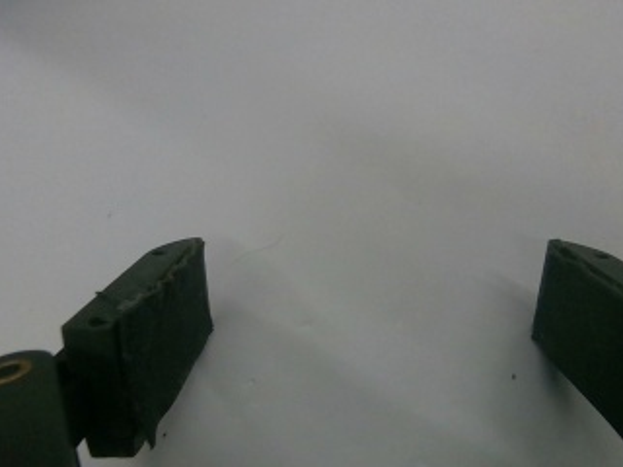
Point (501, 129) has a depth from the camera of 132 millimetres.
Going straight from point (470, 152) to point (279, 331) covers 79 millimetres.
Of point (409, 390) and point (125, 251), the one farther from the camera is point (125, 251).
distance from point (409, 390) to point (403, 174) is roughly 61 millimetres
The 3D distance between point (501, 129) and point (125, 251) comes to 119 millimetres.
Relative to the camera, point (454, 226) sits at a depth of 116 millimetres.
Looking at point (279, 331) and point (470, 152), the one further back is point (470, 152).
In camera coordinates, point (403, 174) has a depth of 125 millimetres.
